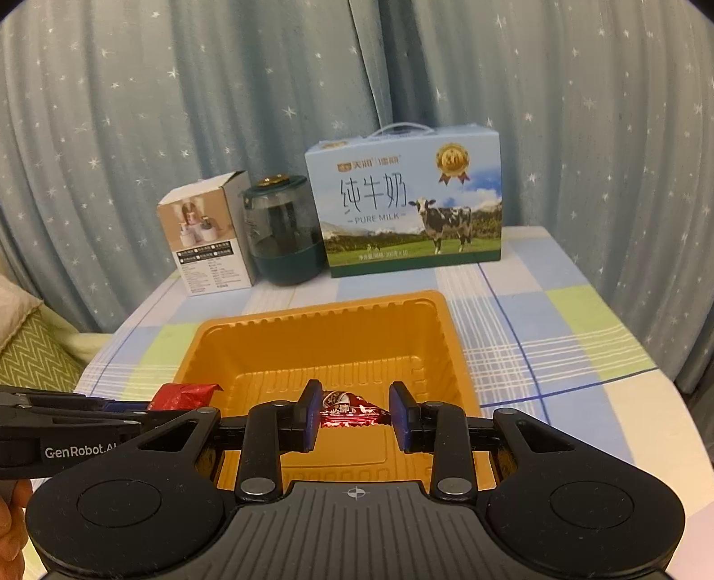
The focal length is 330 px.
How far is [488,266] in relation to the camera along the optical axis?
1.618 feet

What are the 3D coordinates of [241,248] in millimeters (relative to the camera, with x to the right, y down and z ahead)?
(-189, -69, 528)

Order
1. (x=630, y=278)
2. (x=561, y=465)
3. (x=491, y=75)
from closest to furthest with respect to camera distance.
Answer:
1. (x=561, y=465)
2. (x=491, y=75)
3. (x=630, y=278)

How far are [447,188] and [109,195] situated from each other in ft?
2.73

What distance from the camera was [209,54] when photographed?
51.7cm

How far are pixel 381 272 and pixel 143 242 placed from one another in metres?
0.69

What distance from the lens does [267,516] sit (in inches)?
1.82

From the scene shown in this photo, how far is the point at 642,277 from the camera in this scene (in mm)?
746

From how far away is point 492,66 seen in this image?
0.50m

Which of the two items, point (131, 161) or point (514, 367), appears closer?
point (514, 367)

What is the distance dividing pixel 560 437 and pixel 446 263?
1.503 ft

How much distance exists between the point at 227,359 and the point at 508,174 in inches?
23.88

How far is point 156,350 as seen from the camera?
0.44 meters

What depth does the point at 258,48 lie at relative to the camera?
0.56 m

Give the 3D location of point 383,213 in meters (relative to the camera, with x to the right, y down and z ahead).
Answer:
(0.038, -0.111, 0.477)

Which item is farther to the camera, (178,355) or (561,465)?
(178,355)

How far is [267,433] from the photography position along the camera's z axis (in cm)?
7.5

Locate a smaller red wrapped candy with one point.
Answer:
(345, 409)
